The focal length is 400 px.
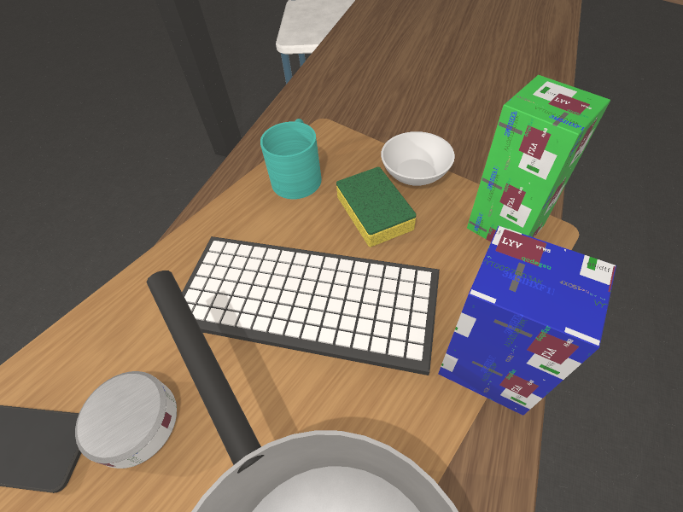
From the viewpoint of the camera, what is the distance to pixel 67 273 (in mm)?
1456

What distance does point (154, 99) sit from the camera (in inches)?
83.24

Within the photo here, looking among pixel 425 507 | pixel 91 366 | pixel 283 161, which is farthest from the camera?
pixel 283 161

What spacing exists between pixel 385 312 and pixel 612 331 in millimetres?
1088

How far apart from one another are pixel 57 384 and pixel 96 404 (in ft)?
0.30

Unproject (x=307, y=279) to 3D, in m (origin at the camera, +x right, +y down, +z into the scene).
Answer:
(-0.041, 0.028, 0.483)

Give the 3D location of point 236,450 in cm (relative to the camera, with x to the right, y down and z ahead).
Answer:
(-7.4, 13.6, 28.0)

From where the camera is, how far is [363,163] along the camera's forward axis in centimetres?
62.3

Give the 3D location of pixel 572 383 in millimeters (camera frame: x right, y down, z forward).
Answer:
(646, 357, 1119)

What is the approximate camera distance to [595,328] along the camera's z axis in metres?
0.27

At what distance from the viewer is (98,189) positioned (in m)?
1.72

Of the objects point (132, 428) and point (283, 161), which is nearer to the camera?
point (132, 428)

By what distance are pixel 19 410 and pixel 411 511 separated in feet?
1.33

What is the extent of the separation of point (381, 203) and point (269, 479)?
34.0 cm

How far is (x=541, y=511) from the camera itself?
3.108 ft

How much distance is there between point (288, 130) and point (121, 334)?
34.4 centimetres

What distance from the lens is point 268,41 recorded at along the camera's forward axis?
95.47 inches

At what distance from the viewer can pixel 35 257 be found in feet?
4.96

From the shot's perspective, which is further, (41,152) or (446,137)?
(41,152)

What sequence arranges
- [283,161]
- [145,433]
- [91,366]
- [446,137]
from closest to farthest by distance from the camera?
[145,433]
[91,366]
[283,161]
[446,137]

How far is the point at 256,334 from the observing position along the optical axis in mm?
444

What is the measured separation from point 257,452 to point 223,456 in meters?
0.13
